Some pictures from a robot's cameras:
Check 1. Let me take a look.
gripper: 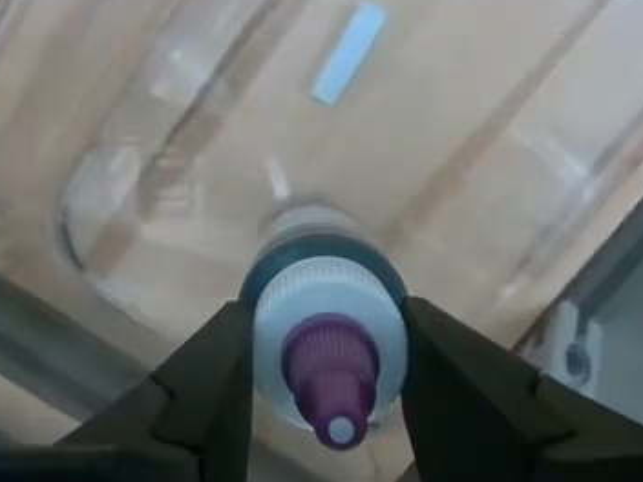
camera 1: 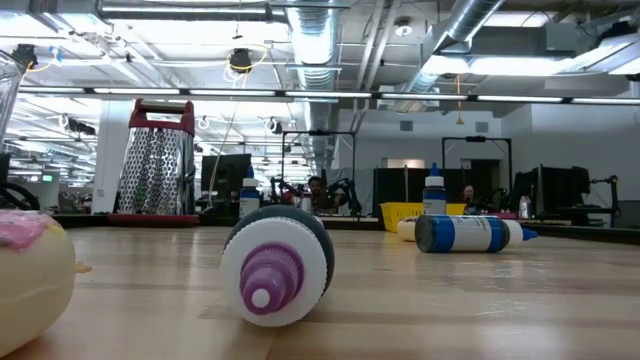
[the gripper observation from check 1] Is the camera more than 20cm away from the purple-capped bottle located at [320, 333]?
no
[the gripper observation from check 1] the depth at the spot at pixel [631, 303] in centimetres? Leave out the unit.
22.0
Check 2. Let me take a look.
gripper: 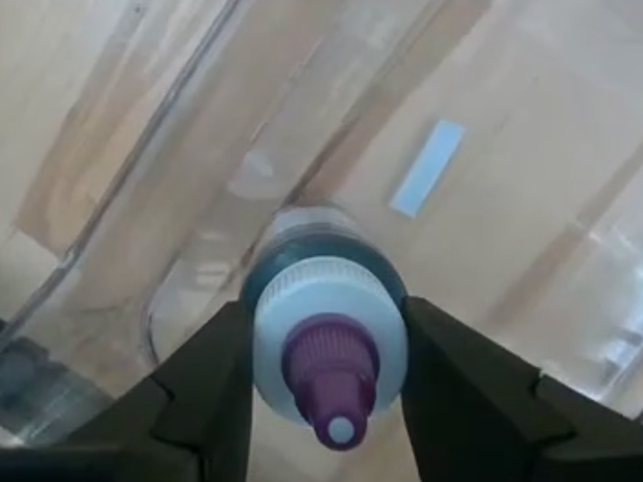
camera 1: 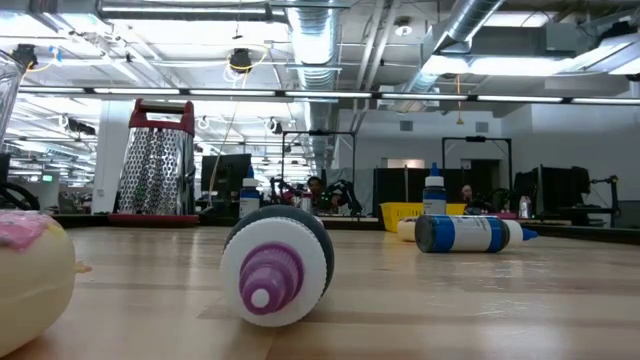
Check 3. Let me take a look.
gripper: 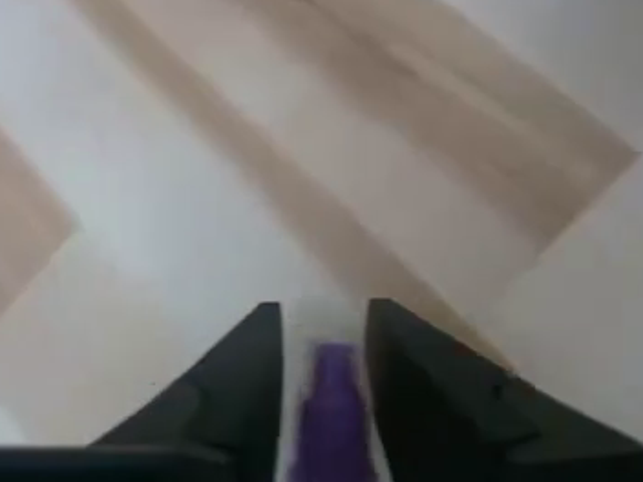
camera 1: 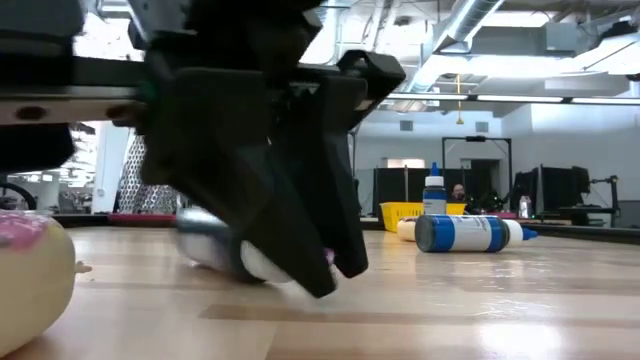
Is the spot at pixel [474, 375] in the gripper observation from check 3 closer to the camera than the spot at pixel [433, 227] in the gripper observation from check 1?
yes
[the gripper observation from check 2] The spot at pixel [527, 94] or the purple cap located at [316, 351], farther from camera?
spot at pixel [527, 94]
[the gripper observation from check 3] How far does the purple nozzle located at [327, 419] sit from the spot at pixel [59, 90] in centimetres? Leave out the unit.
9.8
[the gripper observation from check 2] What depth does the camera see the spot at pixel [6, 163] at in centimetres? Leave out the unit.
19.5
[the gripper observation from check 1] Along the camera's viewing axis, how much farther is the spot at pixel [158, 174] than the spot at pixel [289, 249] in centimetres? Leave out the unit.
8.1
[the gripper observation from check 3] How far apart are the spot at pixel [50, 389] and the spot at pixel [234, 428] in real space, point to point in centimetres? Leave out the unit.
8.8
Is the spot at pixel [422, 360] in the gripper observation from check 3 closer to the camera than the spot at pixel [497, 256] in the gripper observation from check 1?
yes
